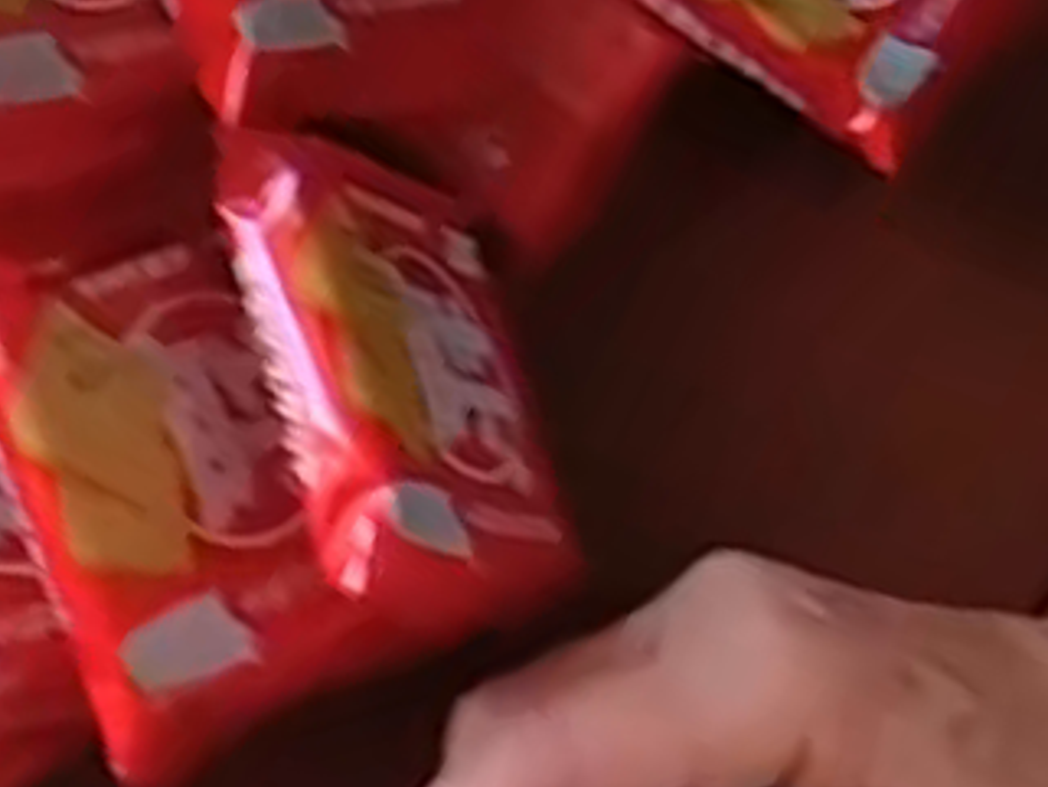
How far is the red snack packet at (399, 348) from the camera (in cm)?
33.6
